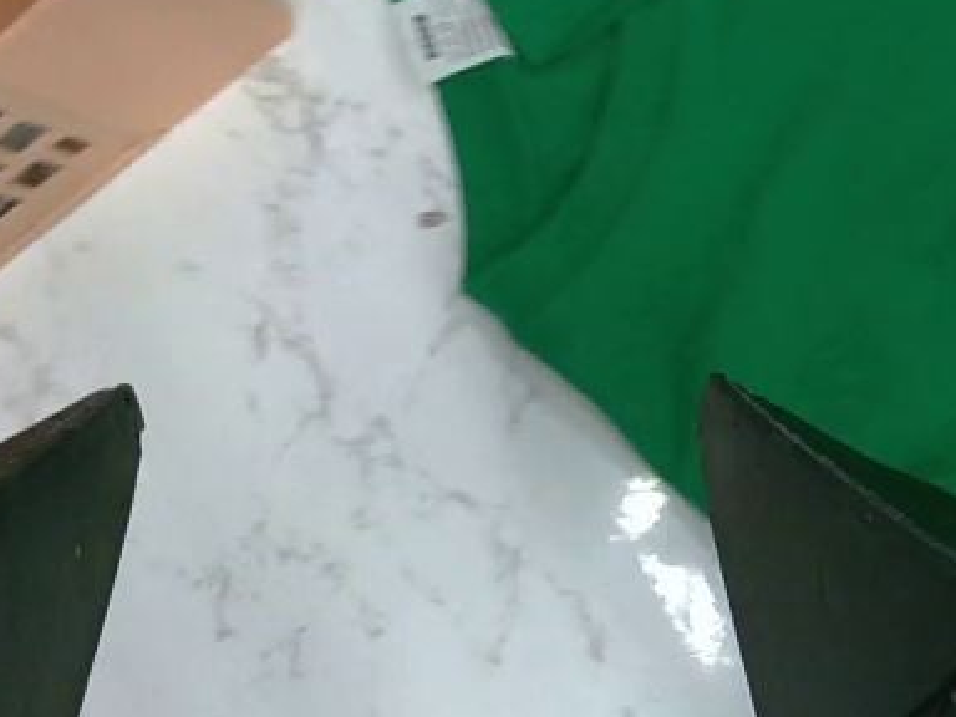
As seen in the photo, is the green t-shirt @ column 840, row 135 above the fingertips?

yes

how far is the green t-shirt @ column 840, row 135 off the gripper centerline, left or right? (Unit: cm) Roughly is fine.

12cm to the right

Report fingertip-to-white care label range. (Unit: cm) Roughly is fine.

19cm

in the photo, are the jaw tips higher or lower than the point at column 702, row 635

higher

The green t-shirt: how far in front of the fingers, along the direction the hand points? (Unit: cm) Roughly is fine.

13cm

